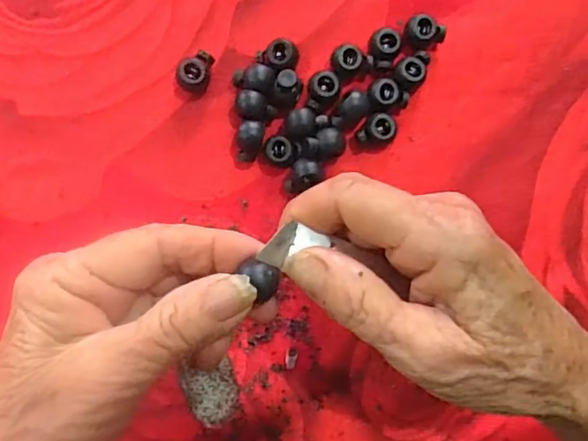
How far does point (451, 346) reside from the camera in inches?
6.59

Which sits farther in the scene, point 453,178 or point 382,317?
point 453,178

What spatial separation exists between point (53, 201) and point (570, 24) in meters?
0.266

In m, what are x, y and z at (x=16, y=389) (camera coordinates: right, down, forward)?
(-0.087, 0.053, 0.168)

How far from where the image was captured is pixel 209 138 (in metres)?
0.256

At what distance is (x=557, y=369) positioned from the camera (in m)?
0.174

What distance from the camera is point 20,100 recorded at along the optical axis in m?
0.245

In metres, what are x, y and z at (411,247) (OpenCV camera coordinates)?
(0.038, 0.009, 0.173)

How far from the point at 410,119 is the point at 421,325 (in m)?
0.124

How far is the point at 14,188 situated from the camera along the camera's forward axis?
9.59 inches

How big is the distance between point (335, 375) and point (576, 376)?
10.7 cm

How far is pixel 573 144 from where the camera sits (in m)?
0.269

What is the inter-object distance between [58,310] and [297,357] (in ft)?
0.380

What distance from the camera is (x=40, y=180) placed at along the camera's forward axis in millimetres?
245

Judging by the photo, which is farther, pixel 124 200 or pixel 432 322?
pixel 124 200

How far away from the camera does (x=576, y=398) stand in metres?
0.179

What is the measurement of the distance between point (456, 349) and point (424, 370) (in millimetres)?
12

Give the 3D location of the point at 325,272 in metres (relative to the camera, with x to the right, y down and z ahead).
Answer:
(0.010, 0.017, 0.180)

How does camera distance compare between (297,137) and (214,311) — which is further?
(297,137)

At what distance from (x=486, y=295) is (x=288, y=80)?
0.419 ft

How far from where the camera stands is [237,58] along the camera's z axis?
25.8 cm
